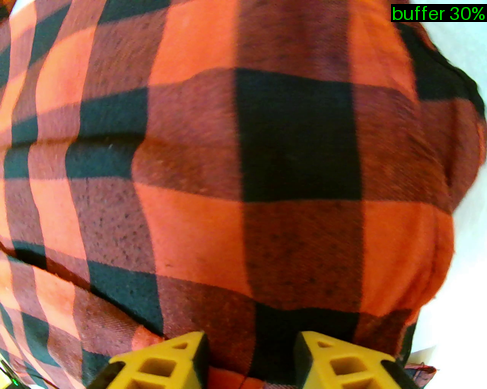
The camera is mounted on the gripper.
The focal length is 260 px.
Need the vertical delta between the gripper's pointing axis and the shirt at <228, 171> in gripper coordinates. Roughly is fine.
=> 55 millimeters up.
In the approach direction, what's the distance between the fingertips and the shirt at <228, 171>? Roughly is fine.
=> 24 millimeters.
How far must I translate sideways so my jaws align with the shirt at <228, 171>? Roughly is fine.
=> 7 millimeters left.
